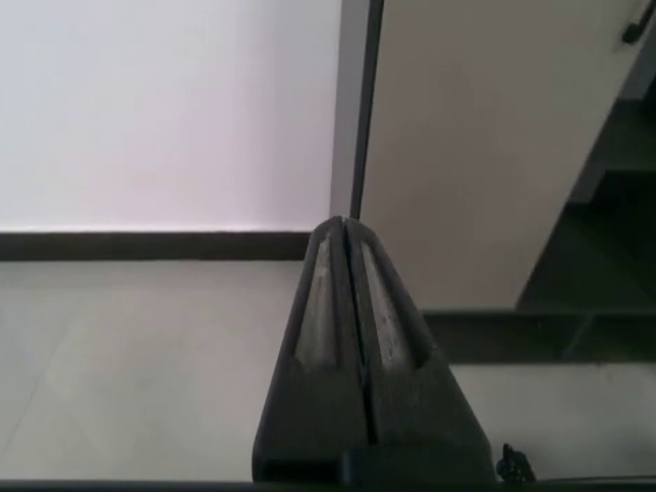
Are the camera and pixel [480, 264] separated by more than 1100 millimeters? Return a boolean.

False

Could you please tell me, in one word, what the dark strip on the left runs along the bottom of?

Wall

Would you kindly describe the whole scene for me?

A closed black gripper points into the view above a pale, smooth floor. Behind it on the left is a white wall with a dark strip along its base, and on the right is a light-coloured panel with a dark handle near the top. Beside that panel is a dark, shadowy area.

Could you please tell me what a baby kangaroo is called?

A baby kangaroo is called a joey.

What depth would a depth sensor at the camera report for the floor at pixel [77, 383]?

Approximately 506 millimeters

